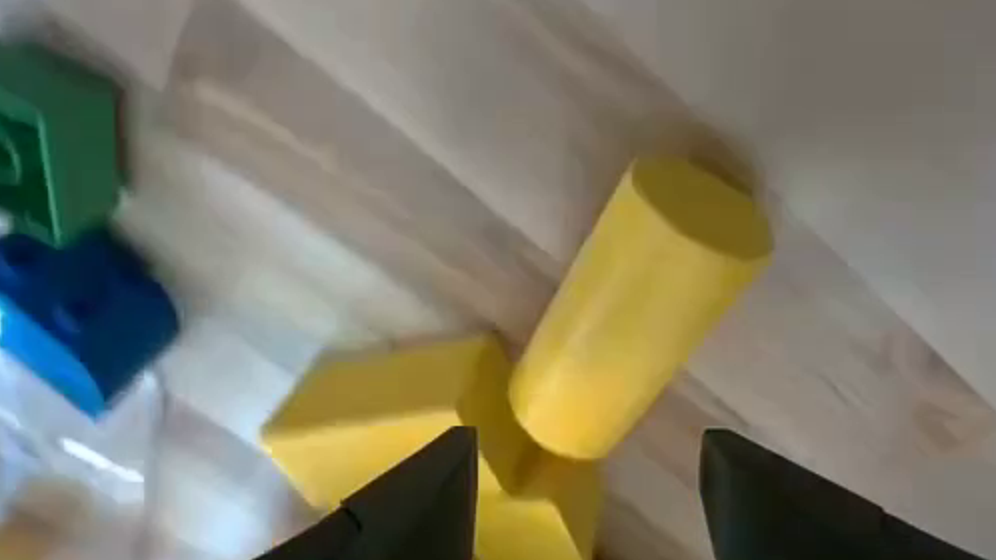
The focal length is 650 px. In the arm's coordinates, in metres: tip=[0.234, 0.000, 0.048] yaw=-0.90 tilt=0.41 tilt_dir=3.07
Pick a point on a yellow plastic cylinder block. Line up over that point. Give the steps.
Yellow plastic cylinder block: at (639, 307)
Where the gripper would land: (616, 380)
Error right in the picture ≈ 0.002 m
Error up in the picture ≈ 0.017 m
Picture right, in the arm's axes = (cos(yaw), sin(yaw)) = (cos(-0.90), sin(-0.90)) = (0.622, -0.783)
Picture up, in the arm's axes = (-sin(yaw), cos(yaw)) = (0.783, 0.622)
Move = error right × picture right + error up × picture up = 0.002 × (0.622, -0.783) + 0.017 × (0.783, 0.622) = (0.015, 0.009) m
Target = tip + move = (0.234, 0.000) + (0.015, 0.009) = (0.249, 0.009) m
Distance to move = √(0.015² + 0.009²) = 0.017 m
Lined up already (within 0.02 m)? 0.017 < 0.02, so yes
